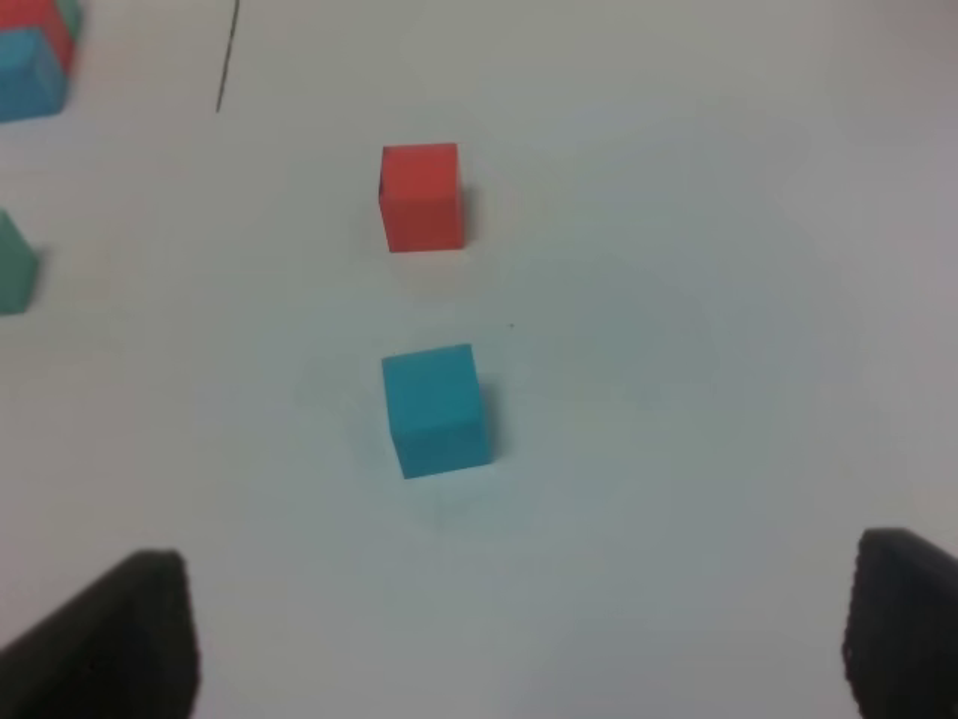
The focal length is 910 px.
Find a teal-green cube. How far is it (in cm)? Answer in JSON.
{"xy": [18, 261], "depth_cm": 48.1}
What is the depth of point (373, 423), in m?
0.42
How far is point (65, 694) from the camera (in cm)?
8.9
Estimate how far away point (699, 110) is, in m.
0.54
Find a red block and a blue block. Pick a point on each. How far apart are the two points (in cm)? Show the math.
Red block: pixel (421, 195), depth ≈ 45.6 cm
Blue block: pixel (434, 396), depth ≈ 37.8 cm
Gap in the image plane ≈ 9.8 cm
Depth gap = 45.6 − 37.8 = 7.8 cm
Total distance = √(gap in the image plane² + depth gap²) = √(9.8² + 7.8²) = 12.5 cm
